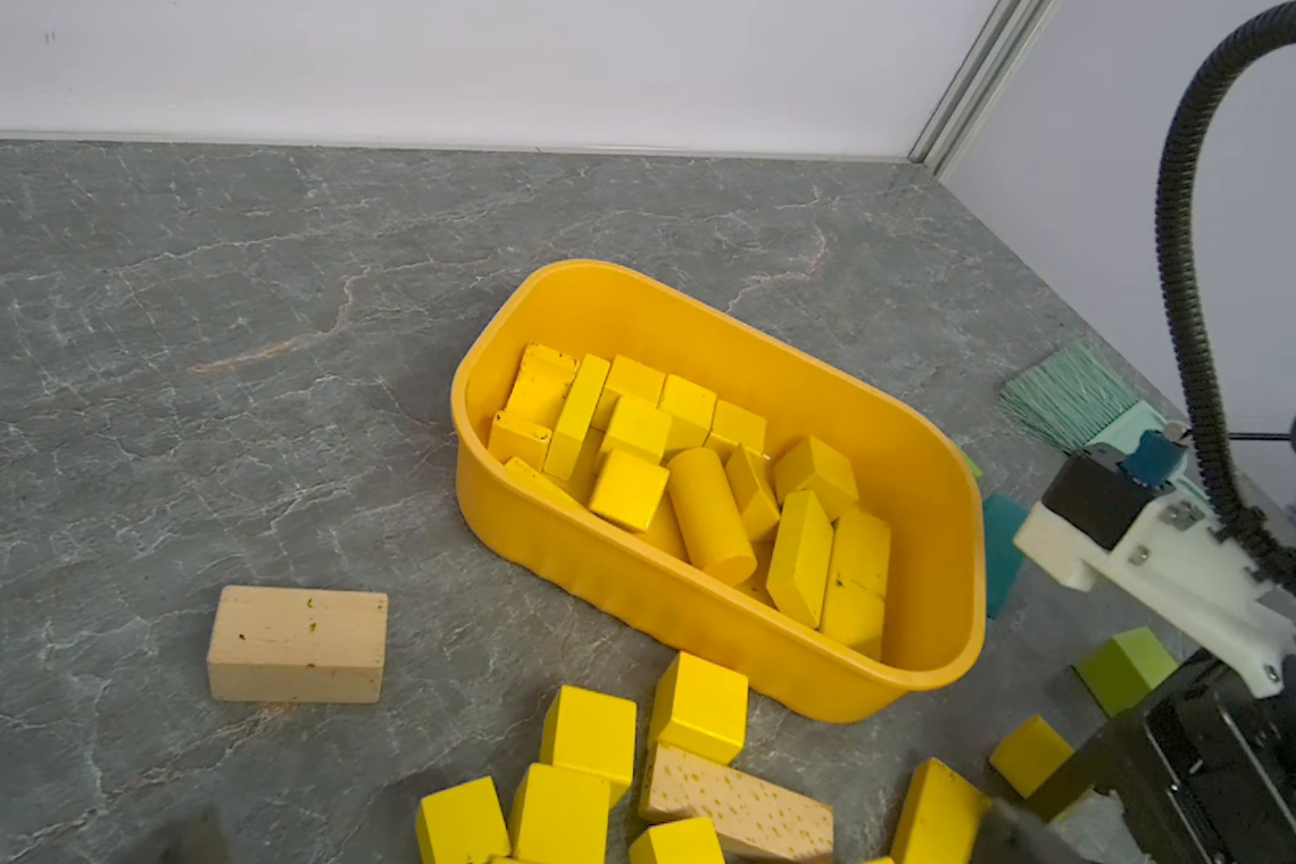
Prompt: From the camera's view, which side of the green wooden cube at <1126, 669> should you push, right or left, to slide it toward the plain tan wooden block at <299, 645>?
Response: right

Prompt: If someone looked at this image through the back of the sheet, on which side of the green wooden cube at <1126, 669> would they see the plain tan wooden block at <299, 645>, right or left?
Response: right

